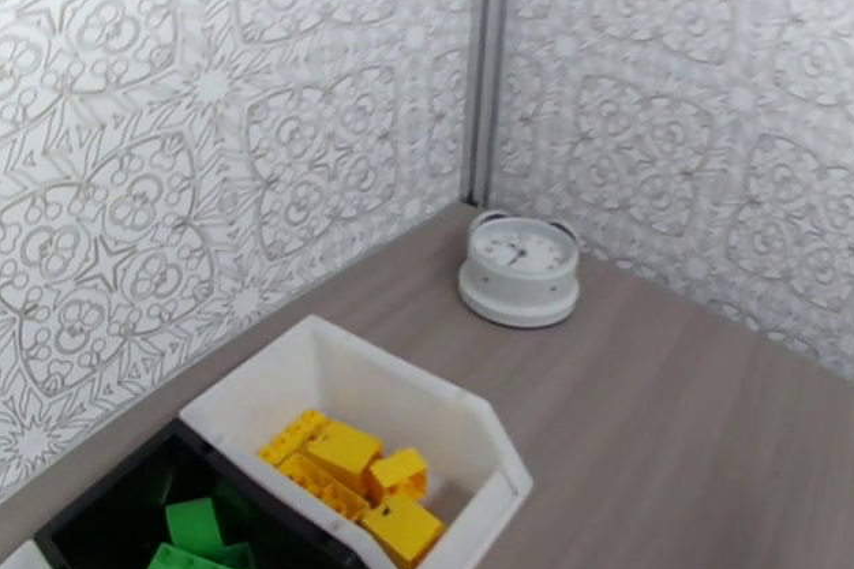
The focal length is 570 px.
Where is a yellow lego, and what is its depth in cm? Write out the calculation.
Position in the image: (403, 472)
Endpoints: (367, 475), (427, 473)
Span in pixels = sqrt((427 - 367)^2 + (475 - 473)^2) = 60 px
Real span: about 3.8 cm
Distance from the camera = focal length * real span / span in pixels = 570 * 3.8 / 60 = 36.1 cm
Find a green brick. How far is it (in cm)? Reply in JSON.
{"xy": [194, 524], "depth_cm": 30.6}
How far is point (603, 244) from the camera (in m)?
0.67
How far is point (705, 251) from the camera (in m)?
0.59
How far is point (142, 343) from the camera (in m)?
0.43
